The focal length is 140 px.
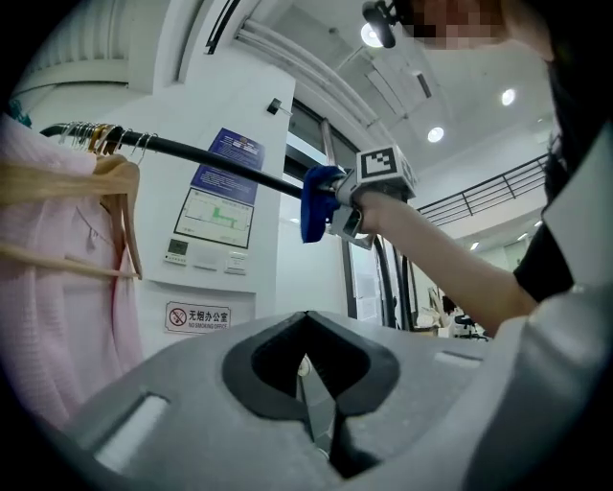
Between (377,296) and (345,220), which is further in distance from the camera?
(377,296)

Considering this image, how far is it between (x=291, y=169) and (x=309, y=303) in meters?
1.29

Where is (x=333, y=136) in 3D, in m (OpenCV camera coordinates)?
(0.579, -2.249, 2.630)

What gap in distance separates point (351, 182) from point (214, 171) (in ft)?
2.17

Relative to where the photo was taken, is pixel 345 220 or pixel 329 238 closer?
pixel 345 220

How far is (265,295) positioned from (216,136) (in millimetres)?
863

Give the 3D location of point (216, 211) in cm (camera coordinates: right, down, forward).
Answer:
(-37.1, -13.1, 53.9)

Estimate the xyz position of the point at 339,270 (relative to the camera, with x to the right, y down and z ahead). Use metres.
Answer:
(0.330, 0.278, 1.403)

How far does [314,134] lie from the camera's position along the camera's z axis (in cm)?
220.9

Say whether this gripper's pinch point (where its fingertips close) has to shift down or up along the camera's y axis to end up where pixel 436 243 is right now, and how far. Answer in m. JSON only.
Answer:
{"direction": "up", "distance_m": 0.053}

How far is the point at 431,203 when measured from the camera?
3.73 metres

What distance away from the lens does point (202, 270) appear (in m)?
0.46

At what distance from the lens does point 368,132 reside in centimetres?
285.2

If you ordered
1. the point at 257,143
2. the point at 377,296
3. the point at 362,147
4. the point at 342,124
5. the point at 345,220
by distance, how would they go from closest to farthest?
the point at 345,220, the point at 257,143, the point at 377,296, the point at 342,124, the point at 362,147

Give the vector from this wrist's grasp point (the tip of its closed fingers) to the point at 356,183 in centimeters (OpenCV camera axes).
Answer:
(6.5, -13.9, 8.5)

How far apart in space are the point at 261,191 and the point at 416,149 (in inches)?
217.21

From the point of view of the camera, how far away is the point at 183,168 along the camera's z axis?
478mm

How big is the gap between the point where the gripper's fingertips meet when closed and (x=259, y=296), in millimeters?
533

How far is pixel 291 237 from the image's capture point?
117.4cm

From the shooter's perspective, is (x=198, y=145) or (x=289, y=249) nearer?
(x=198, y=145)

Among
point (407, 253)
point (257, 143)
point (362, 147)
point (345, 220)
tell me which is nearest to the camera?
point (407, 253)

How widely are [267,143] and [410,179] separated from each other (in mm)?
943

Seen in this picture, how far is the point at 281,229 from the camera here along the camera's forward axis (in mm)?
1134

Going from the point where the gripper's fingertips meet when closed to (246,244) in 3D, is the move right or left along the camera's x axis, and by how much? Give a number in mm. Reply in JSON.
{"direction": "left", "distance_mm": 261}

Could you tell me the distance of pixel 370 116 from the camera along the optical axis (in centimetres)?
249.7

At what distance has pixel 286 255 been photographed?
3.578 feet

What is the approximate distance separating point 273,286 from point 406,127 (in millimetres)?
5203
